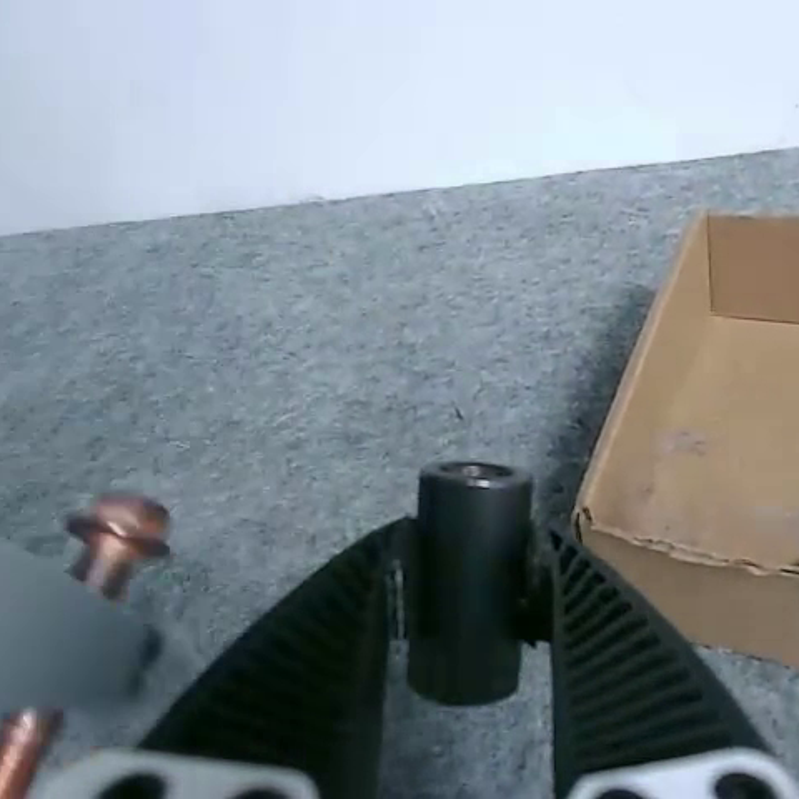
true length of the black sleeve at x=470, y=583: 3.9 centimetres
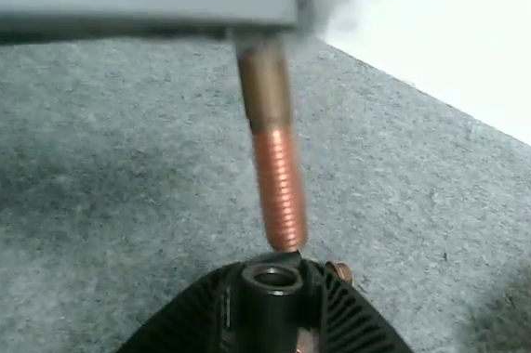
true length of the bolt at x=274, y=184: 4.8 centimetres
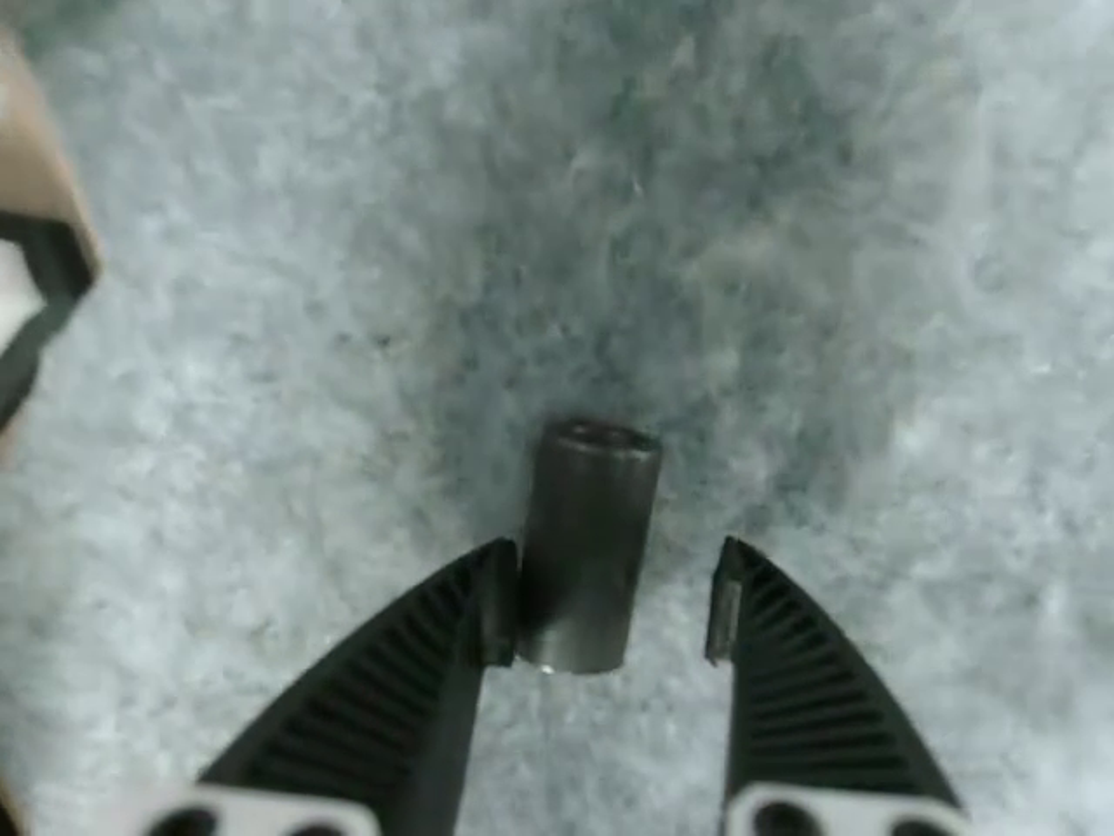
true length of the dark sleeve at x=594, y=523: 3.7 centimetres
